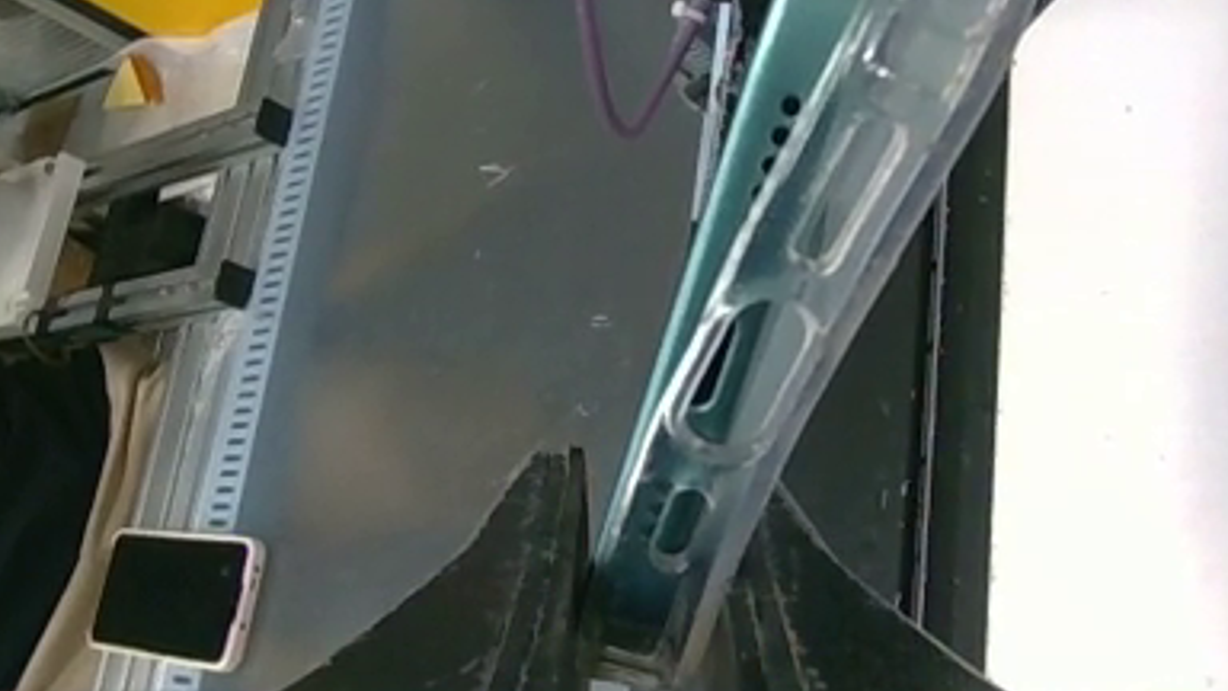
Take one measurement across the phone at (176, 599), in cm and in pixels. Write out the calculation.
True span ≈ 7.2 cm
Edges: (164, 658), (190, 536)
Span in the image = √((190 − 164)² + (658 − 536)²) = 125 px
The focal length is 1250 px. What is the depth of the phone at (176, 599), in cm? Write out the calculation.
Distance = focal length × true span ÷ span in the image = 1250 × 7.2 ÷ 125 = 72.0 cm
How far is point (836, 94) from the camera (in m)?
0.090
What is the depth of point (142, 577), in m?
0.771
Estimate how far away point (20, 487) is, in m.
0.914
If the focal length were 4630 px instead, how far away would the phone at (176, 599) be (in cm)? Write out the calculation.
Distance = focal length × true span ÷ span in the image = 4630 × 7.2 ÷ 125 = 266.7 cm
